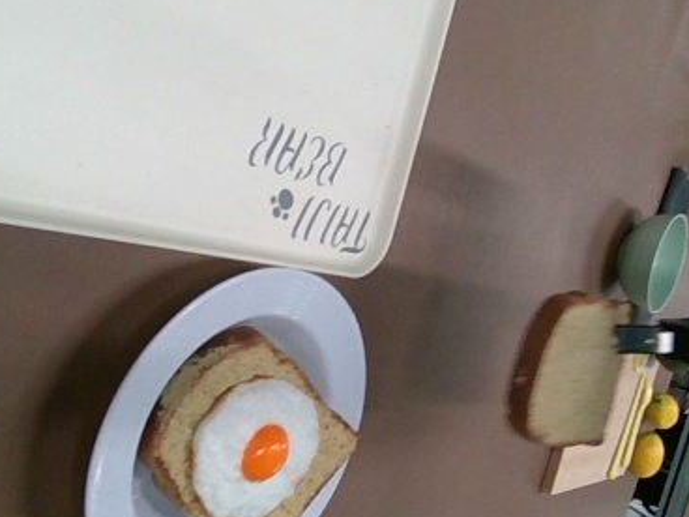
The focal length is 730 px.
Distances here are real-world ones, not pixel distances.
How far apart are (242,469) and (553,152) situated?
0.471 meters

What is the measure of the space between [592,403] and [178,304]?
345mm

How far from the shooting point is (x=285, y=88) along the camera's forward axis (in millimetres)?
432

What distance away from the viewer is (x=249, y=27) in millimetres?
401

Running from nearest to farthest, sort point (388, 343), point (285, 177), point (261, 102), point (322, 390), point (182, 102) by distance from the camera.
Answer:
point (182, 102), point (261, 102), point (285, 177), point (322, 390), point (388, 343)

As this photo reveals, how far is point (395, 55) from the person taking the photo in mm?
502

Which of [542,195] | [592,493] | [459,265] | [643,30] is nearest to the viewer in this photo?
[459,265]

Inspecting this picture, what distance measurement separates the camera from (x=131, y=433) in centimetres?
36.5

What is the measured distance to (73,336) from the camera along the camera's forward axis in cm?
36.1

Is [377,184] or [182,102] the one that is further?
[377,184]

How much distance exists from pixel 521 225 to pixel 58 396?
1.591ft

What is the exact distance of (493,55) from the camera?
23.73 inches

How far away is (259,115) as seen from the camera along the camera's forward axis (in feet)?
1.381

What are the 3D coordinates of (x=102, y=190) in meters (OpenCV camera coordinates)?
(-0.118, -0.033, 0.354)

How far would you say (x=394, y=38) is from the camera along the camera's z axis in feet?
1.628

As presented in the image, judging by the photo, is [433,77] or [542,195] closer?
[433,77]

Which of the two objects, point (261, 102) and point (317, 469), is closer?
point (261, 102)

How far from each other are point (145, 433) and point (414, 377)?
28.9cm

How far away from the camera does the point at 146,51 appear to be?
356mm

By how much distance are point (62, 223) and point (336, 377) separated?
0.722ft

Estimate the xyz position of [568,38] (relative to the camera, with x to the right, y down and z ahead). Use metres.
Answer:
(0.211, -0.207, 0.695)

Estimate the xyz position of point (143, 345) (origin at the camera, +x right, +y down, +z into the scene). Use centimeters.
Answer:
(-11.0, 4.8, 39.6)

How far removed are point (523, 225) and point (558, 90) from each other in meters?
0.133
